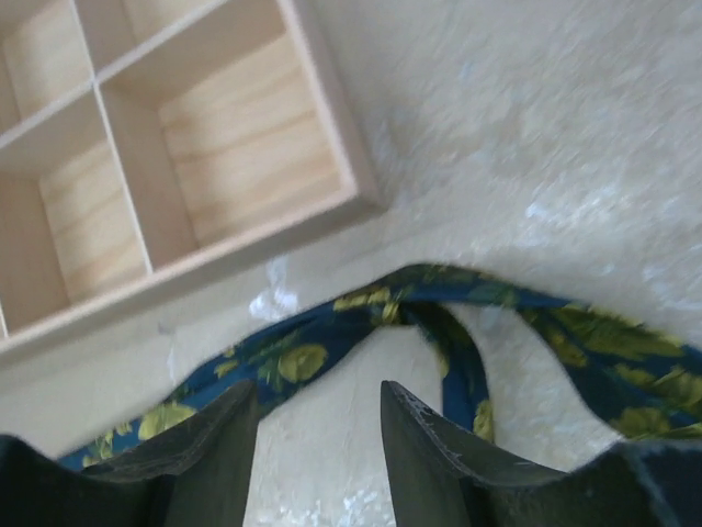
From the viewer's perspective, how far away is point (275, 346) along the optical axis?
0.806 ft

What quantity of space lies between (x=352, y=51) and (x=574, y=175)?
4.98 inches

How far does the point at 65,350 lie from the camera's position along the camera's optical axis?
312 millimetres

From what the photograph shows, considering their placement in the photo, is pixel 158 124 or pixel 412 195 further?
pixel 158 124

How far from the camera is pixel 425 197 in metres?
0.240

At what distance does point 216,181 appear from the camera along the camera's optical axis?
0.271 meters

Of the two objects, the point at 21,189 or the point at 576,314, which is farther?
the point at 21,189

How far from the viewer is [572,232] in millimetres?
220

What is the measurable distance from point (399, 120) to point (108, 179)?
0.189 meters

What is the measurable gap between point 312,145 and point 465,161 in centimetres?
8.0

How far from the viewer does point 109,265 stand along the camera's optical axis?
0.295m

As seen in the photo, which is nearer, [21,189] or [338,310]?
[338,310]

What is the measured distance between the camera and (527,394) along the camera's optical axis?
22.5 cm

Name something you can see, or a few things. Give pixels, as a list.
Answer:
- tie [421, 288]

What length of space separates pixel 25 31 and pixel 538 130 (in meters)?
0.343

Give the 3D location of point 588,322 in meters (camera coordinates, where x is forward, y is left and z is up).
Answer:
(0.208, -0.101, -0.025)

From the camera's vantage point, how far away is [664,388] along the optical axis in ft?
0.636

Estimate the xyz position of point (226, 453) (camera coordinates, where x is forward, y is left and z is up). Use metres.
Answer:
(0.089, 0.024, -0.036)
